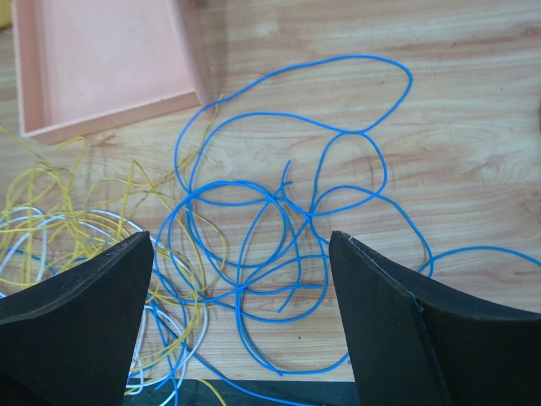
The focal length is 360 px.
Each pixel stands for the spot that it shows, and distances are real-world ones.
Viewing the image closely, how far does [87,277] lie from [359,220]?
22.6cm

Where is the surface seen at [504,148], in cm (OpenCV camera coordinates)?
(17.5, -4.1, 28.6)

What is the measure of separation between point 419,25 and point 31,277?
0.398m

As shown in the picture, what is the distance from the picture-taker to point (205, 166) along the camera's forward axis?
30.7 centimetres

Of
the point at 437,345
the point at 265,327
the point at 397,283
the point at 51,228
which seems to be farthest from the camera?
the point at 51,228

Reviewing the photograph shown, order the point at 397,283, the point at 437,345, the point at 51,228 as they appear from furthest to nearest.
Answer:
1. the point at 51,228
2. the point at 397,283
3. the point at 437,345

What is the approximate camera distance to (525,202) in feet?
0.911

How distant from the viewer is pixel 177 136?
31.5 centimetres

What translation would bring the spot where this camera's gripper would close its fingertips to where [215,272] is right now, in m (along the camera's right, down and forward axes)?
(-0.032, 0.039, 0.141)

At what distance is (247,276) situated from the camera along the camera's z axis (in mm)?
287

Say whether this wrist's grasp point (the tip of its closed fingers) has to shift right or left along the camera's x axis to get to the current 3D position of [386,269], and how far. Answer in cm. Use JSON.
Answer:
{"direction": "right", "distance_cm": 4.5}

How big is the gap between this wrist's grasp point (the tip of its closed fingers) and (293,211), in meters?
0.148

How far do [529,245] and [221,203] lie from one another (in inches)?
8.98

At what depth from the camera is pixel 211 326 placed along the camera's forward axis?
0.929 ft

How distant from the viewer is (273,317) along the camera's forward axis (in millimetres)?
280

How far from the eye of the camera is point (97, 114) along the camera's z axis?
29.6 centimetres

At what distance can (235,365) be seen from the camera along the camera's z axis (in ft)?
0.908

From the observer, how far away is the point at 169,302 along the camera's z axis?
0.287 m

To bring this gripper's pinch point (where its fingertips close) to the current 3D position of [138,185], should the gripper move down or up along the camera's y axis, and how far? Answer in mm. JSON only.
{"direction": "up", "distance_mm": 32}

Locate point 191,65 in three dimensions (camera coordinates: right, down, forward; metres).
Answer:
(-0.060, -0.105, 0.273)

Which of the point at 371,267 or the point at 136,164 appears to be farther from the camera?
the point at 136,164

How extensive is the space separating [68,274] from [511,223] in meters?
0.292

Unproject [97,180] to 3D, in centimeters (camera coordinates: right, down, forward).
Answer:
(-15.7, -2.1, 31.6)

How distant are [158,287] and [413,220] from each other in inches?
8.16

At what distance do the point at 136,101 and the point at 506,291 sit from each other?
1.088 feet

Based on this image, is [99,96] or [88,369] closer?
[88,369]

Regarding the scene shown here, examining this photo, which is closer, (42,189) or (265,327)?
(265,327)
